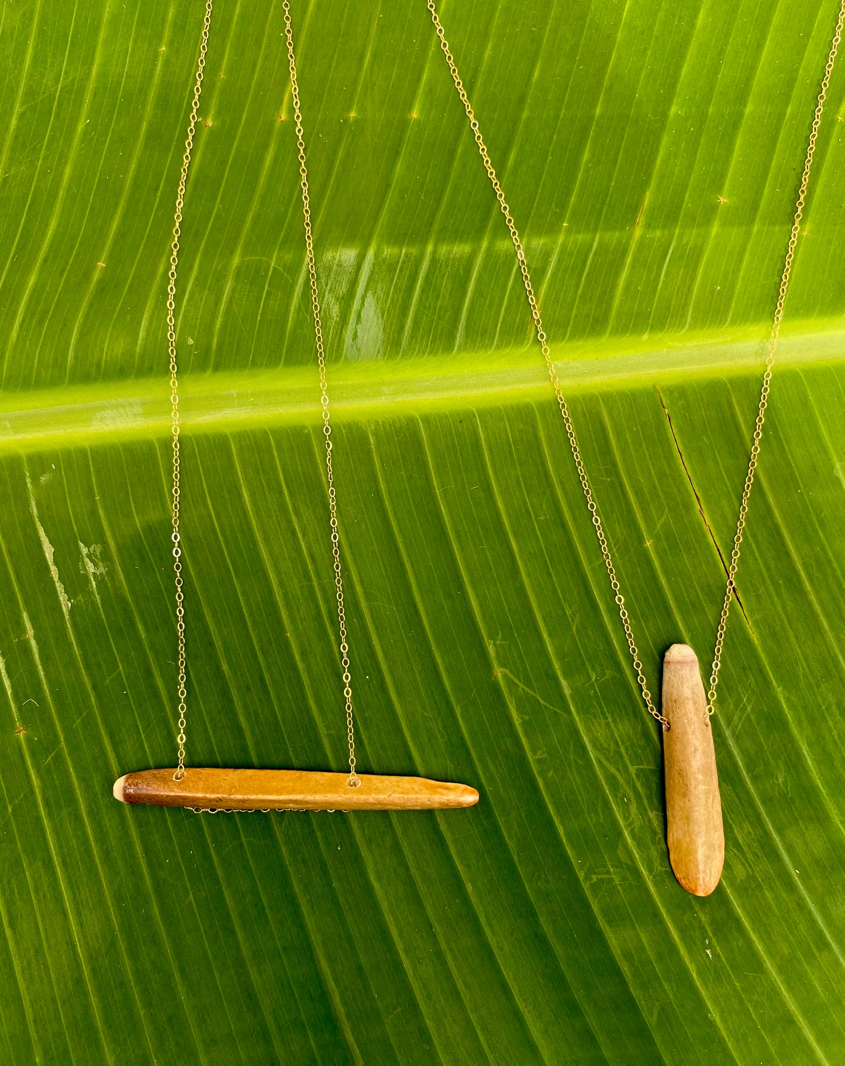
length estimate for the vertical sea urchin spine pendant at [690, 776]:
43 mm.
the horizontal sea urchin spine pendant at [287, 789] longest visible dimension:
62 mm.
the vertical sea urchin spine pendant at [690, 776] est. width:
9 mm.
